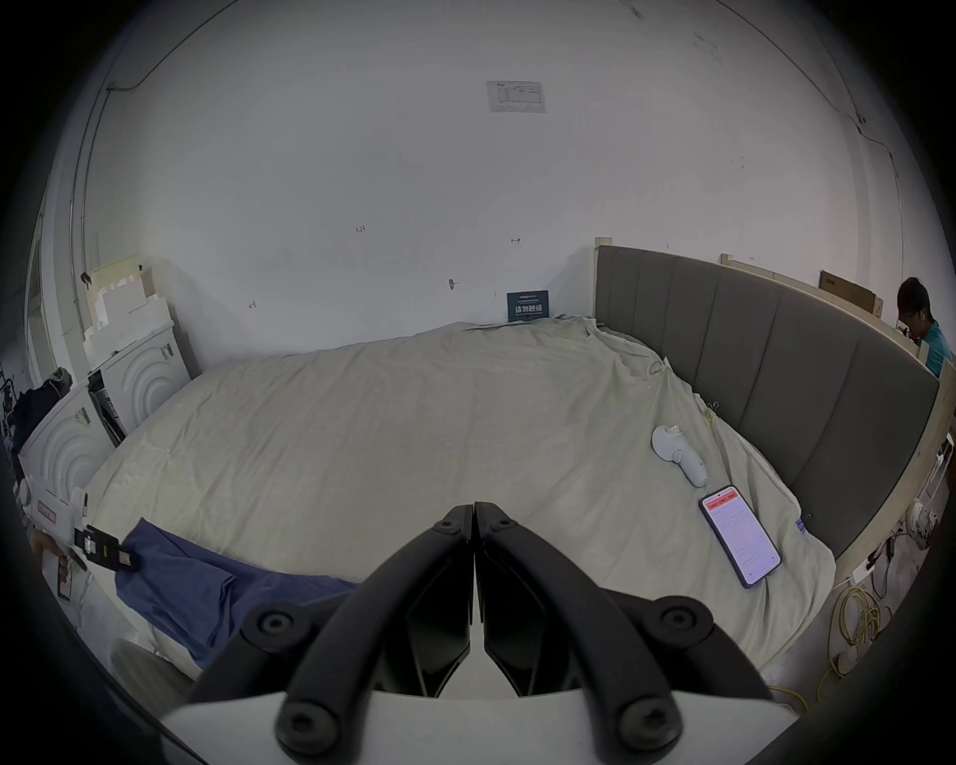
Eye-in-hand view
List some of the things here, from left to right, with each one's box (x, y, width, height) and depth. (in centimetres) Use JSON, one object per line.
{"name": "dark blue sign", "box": [507, 290, 42, 32], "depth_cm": 115.7}
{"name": "white handheld controller", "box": [652, 424, 56, 64], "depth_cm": 40.1}

